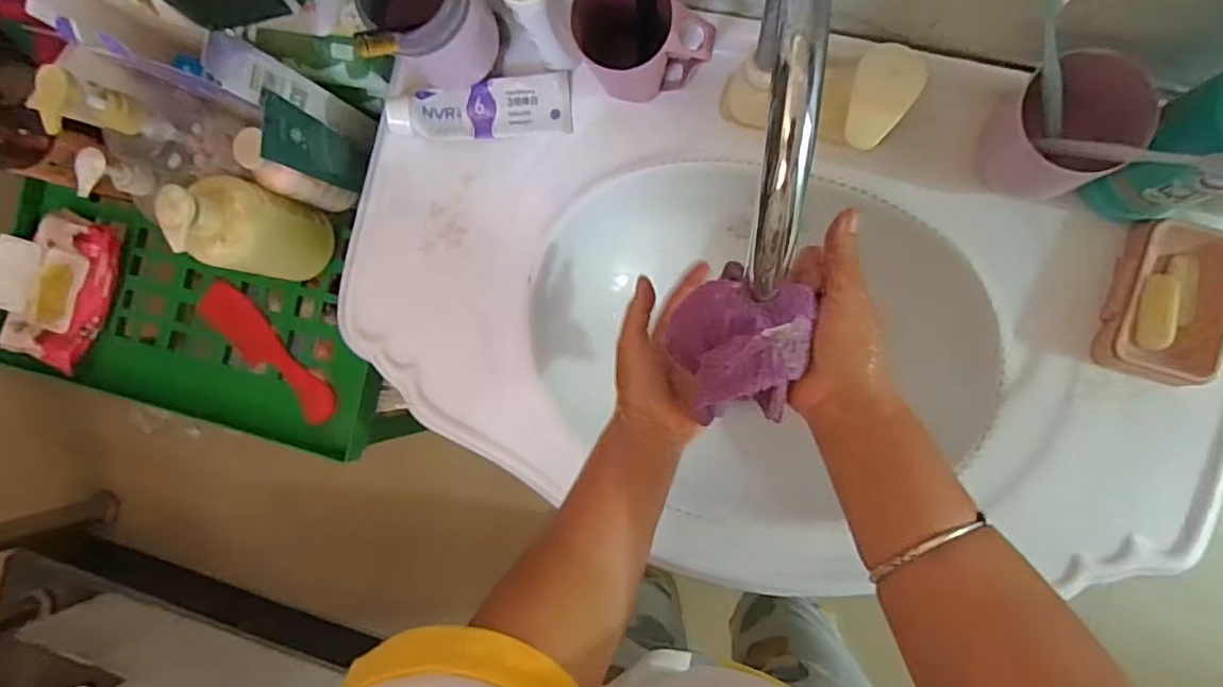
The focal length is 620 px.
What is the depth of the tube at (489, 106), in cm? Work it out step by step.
Opposite edges: (385, 116), (572, 101)
Actual span ≈ 17.3 cm
Span in pixels = sqrt((572 - 385)^2 + (116 - 101)^2) = 188 px
Depth = focal length * actual span / span in pixels = 620 * 17.3 / 188 = 57.1 cm
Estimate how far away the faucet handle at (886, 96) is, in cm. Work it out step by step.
Opposite edges: (896, 43), (869, 149)
Actual span ≈ 7.9 cm
Span in pixels = sqrt((896 - 869)^2 + (149 - 43)^2) = 109 px
Depth = focal length * actual span / span in pixels = 620 * 7.9 / 109 = 44.9 cm
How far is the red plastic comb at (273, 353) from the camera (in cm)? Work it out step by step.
Opposite edges: (207, 288), (330, 418)
Actual span ≈ 21.1 cm
Span in pixels = sqrt((330 - 207)^2 + (418 - 288)^2) = 179 px
Depth = focal length * actual span / span in pixels = 620 * 21.1 / 179 = 73.1 cm
